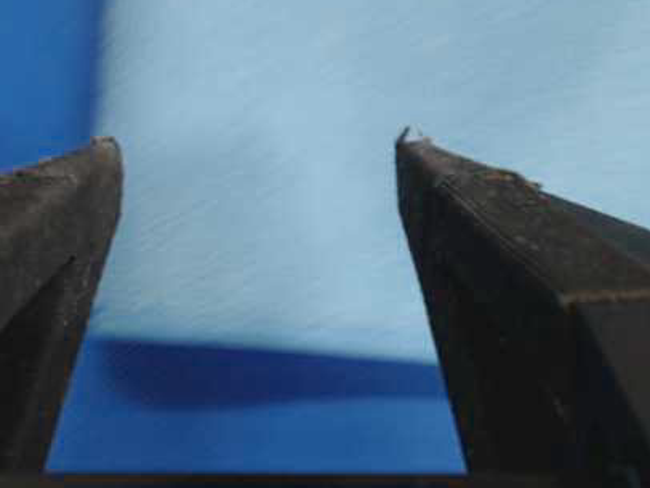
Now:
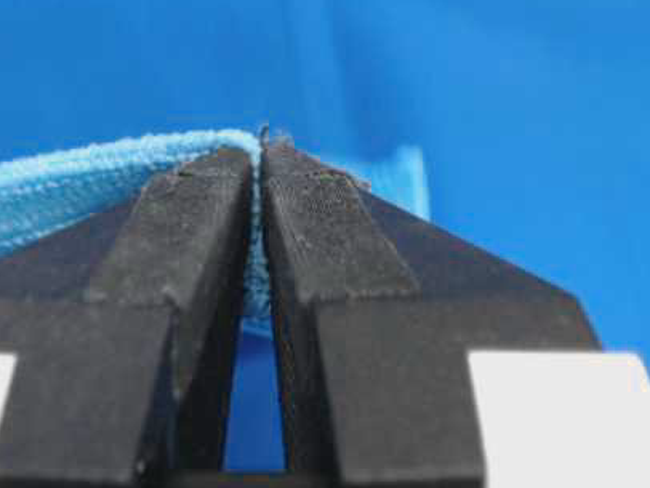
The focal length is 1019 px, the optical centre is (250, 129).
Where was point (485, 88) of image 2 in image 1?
out of view
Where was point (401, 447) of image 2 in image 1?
on the gripper
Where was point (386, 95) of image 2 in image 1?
out of view
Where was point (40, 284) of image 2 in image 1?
on the gripper
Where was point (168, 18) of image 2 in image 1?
out of view
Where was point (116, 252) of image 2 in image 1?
on the gripper
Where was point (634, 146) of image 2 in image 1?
out of view
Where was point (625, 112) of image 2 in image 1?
out of view
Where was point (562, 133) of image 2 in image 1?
out of view
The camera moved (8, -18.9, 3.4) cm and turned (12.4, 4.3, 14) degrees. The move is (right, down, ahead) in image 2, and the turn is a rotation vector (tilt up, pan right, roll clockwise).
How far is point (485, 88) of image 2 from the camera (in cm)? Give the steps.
Same point in image 1: out of view, so can't triangulate
Depth by eye ≈ 26.1 cm
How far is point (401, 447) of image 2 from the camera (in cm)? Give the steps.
Same point in image 1: it moves with the camera, so can't triangulate
Depth by eye ≈ 7.2 cm
